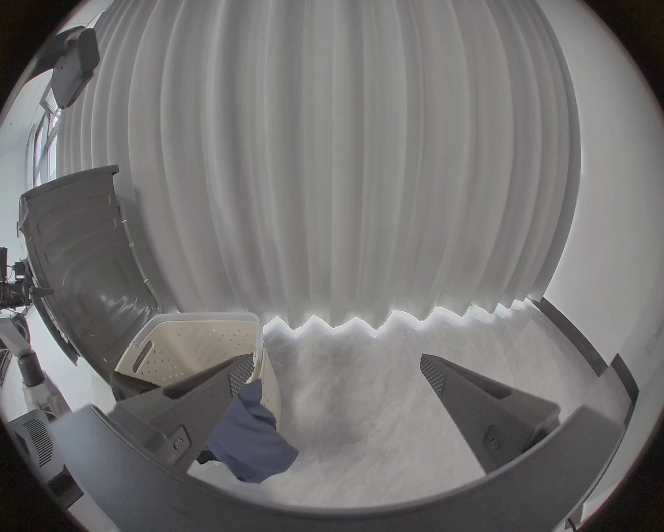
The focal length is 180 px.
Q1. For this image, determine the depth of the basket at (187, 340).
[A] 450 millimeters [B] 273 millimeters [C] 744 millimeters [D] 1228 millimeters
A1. A

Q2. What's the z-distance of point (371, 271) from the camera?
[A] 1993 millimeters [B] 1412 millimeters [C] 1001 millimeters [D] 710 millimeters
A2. D

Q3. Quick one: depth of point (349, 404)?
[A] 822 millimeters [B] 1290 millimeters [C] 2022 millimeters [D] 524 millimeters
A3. D

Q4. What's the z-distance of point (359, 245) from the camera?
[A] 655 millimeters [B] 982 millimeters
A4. A

